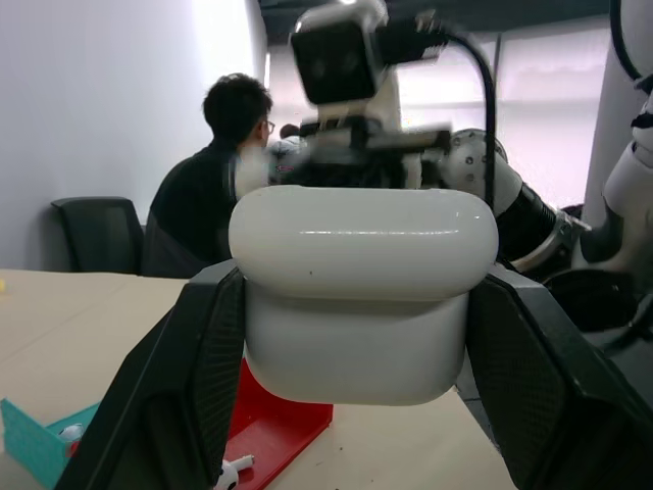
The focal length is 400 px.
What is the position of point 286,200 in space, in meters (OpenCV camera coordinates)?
(-0.008, -0.010, 0.083)

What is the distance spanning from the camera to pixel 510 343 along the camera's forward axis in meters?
0.07

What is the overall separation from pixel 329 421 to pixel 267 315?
24.8 cm

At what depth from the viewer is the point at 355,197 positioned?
83 mm

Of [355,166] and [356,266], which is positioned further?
[355,166]

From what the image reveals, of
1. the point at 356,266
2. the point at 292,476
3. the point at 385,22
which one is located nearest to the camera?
the point at 356,266

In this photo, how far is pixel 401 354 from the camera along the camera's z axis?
86 millimetres

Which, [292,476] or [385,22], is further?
[292,476]

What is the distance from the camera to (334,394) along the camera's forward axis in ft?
0.29

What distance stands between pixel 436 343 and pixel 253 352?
40 mm

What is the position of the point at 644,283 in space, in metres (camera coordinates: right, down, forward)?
(0.226, 0.025, 0.281)

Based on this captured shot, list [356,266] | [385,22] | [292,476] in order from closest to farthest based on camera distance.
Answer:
[356,266]
[385,22]
[292,476]

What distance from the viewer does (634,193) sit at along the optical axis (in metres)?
0.27

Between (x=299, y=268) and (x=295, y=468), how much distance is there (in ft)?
0.79

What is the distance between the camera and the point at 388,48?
0.18 metres

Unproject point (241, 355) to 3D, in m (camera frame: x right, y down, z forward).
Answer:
(-0.018, 0.023, 0.086)

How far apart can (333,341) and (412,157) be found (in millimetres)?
128

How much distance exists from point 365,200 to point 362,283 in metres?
0.02

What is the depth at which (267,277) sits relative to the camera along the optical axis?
0.259 feet

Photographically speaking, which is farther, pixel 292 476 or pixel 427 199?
pixel 292 476

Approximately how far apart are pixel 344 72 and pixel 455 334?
15.3 centimetres

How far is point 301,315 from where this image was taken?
8.5cm

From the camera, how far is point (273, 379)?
9.0 cm
